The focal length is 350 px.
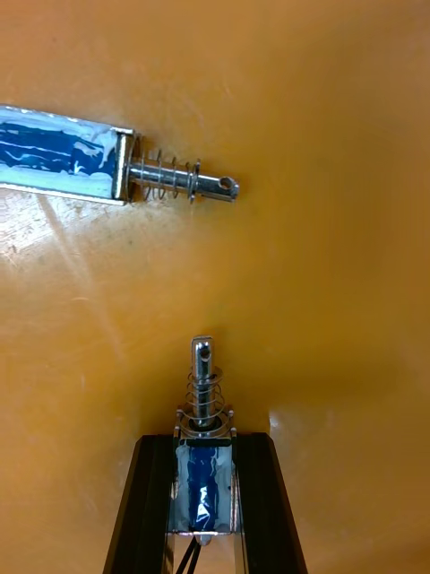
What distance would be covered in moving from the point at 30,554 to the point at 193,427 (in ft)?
0.250

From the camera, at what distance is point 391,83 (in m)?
0.077

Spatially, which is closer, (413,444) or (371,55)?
(371,55)

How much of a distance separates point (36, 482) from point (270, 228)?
102 mm

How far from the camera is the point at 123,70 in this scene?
0.251 feet

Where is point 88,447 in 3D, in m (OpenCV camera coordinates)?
(-0.035, 0.050, 0.102)

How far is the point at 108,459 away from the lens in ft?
0.339

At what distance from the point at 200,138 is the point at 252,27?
0.025m

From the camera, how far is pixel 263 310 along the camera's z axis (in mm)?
91

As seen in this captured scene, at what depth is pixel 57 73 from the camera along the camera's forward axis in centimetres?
7.7

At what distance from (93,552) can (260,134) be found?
0.443ft

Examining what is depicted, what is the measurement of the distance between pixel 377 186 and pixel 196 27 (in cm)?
5.3

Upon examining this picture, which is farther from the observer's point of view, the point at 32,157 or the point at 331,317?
the point at 331,317

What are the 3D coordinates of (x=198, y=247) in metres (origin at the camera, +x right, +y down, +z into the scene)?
(-0.002, -0.007, 0.086)

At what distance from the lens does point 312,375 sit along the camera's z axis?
95mm

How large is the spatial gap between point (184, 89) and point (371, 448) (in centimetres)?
10.8

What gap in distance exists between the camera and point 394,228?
0.278ft

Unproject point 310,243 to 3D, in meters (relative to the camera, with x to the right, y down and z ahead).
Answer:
(0.025, -0.008, 0.086)

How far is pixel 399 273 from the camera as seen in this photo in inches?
3.45

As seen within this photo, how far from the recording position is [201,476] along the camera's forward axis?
0.292 feet

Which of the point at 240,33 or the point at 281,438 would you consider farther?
the point at 281,438
